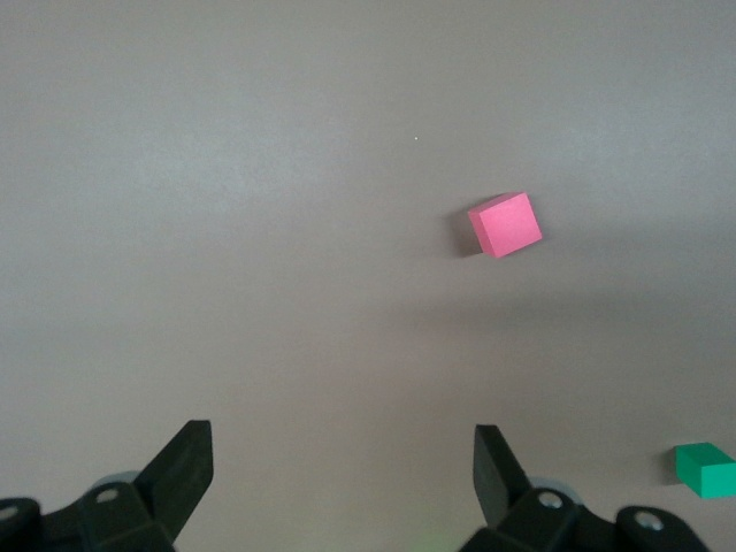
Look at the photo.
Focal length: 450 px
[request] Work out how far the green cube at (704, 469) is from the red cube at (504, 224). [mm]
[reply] 438 mm
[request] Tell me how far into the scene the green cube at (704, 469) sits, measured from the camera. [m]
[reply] 0.59 m
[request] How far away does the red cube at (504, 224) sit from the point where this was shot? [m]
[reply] 0.52 m
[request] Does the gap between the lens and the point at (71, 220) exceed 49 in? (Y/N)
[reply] N
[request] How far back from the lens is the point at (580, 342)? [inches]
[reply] 24 in
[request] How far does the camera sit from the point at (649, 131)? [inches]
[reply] 22 in
